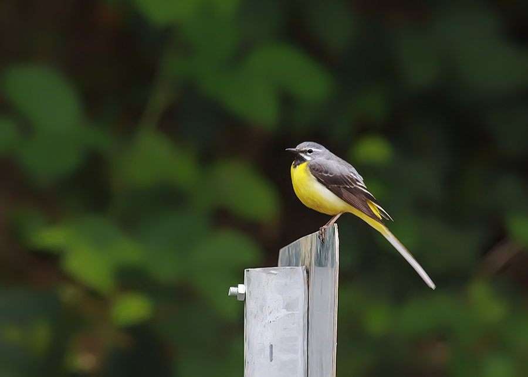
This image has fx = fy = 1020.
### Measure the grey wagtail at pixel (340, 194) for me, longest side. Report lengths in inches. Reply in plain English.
In real life, the grey wagtail at pixel (340, 194) is about 6.8 in long.

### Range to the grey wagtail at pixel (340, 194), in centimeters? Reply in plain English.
From where the picture was taken, the grey wagtail at pixel (340, 194) is about 87.3 cm away.

